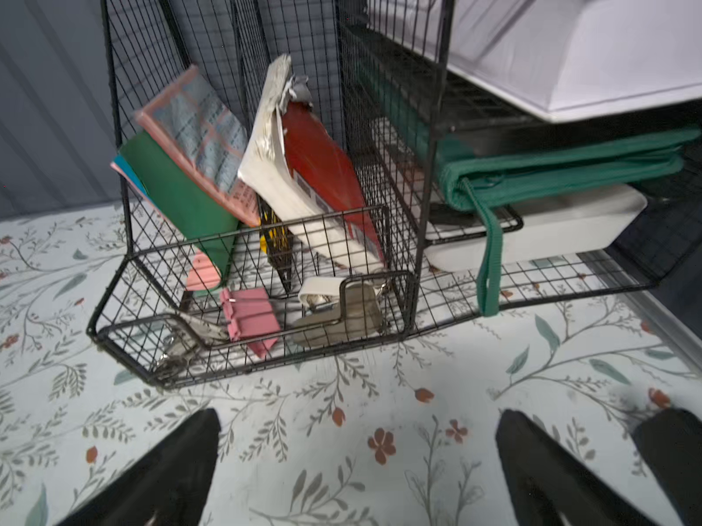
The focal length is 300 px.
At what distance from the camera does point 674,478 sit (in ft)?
0.48

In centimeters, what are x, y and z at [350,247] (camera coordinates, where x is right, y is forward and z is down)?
(0.0, 23.3, -1.1)

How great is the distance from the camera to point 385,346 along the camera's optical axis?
0.732ft

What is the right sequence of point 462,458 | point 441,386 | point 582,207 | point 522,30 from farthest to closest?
point 582,207
point 441,386
point 462,458
point 522,30

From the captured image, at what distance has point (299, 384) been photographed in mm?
209

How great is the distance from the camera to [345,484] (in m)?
0.17

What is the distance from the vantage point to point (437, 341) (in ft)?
0.72

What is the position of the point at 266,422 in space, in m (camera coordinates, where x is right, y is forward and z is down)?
(-0.055, 0.195, 0.096)

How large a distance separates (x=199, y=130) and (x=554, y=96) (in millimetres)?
295

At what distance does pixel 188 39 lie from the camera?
1.078ft

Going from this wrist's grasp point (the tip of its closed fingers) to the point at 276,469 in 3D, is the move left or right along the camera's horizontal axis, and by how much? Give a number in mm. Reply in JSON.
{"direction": "left", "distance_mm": 48}

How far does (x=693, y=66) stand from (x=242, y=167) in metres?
0.22

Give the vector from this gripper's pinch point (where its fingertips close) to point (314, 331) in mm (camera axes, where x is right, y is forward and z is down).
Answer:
(-29, 108, -5)

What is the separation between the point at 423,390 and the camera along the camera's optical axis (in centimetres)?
19.8

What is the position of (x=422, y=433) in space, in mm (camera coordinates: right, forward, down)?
(44, 181, 97)

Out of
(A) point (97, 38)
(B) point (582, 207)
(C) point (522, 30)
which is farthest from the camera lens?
(A) point (97, 38)

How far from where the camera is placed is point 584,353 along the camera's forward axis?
0.667 feet

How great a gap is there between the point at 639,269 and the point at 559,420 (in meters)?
0.16

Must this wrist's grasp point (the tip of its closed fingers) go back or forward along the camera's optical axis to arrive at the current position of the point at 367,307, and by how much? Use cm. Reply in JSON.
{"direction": "forward", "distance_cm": 10.3}

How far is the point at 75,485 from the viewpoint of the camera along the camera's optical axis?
182 millimetres

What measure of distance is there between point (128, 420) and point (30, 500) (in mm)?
53

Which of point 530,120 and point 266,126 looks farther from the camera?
point 266,126

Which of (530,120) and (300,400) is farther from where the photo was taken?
(300,400)

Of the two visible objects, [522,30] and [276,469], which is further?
[276,469]

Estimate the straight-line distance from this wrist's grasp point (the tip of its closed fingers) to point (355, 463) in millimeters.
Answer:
99

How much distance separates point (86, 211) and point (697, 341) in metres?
0.63

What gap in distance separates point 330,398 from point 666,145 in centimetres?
26.0
